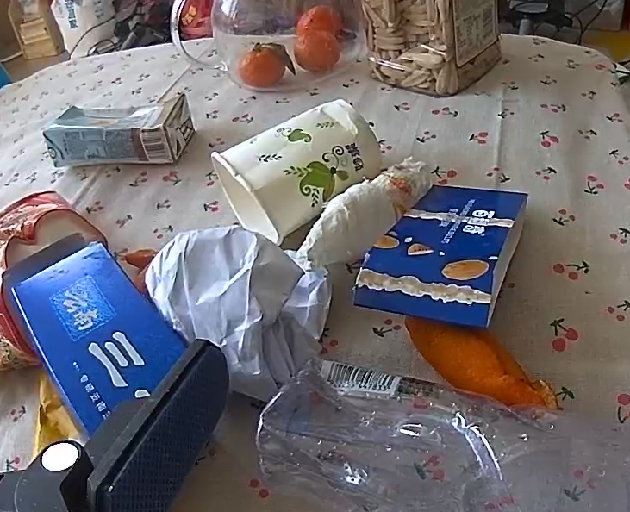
Looking at pixel (253,184) and pixel (562,342), the camera sits closer to pixel (562,342).
The distance from the camera to pixel (494,427) is 0.16 metres.
Going straight from pixel (141,339) to pixel (253,184) covers 0.10 metres.
In the depth comparison of pixel (589,225) and pixel (628,23), the closer one is pixel (589,225).
